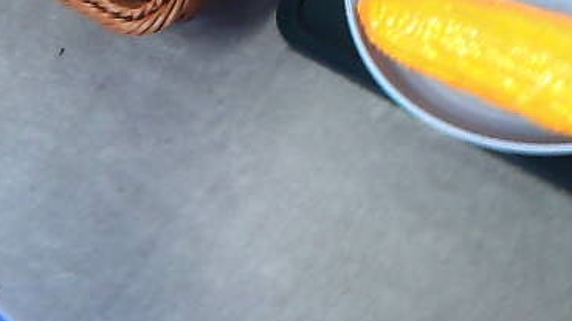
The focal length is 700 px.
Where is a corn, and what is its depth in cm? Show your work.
Position in the image: (554, 67)
Opposite edges: (480, 97), (522, 3)
Span in the image = sqrt((522 - 480)**2 + (97 - 3)**2) = 103 px
Physical span ~ 4.5 cm
Distance = focal length * physical span / span in the image = 700 * 4.5 / 103 = 30.6 cm
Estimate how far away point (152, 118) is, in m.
0.420
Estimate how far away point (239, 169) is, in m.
0.391
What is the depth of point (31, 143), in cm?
44.8
